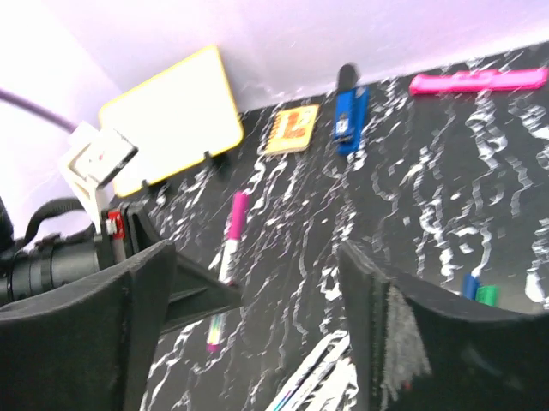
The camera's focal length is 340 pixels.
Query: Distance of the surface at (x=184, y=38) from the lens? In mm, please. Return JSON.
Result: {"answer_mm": 655}
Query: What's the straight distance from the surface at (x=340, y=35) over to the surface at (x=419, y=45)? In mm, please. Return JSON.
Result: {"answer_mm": 127}
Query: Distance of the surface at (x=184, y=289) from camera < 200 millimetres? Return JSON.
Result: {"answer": false}
